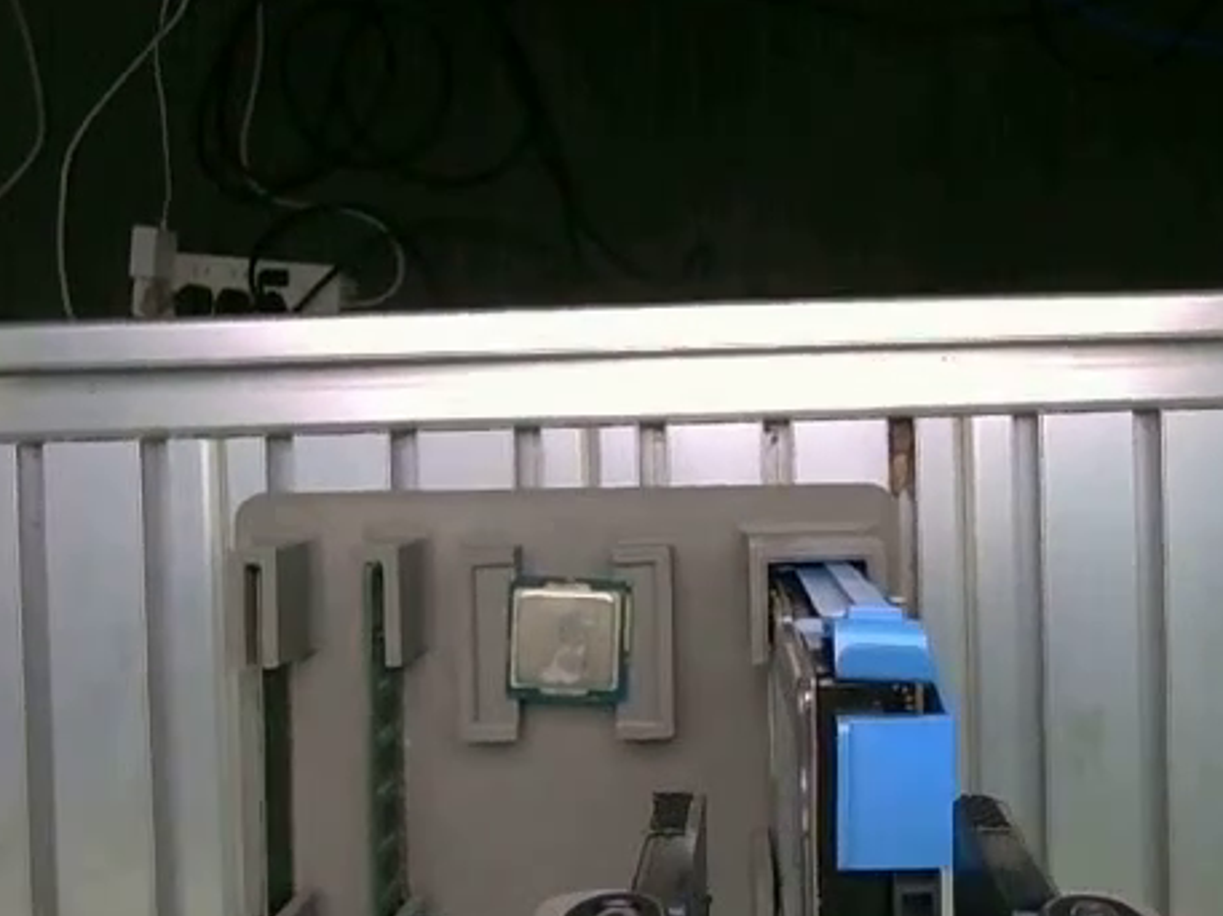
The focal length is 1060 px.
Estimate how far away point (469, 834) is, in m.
0.327
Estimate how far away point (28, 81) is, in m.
1.173
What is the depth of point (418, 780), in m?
0.327
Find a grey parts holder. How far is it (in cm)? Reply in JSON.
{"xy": [528, 791], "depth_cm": 32.7}
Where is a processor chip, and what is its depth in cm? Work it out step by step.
Pixel: (568, 628)
Endpoints: (568, 579), (568, 700)
Size in pixels = 700 - 579 = 121 px
True size: about 3.7 cm
Distance = focal length * true size / size in pixels = 1060 * 3.7 / 121 = 32.4 cm
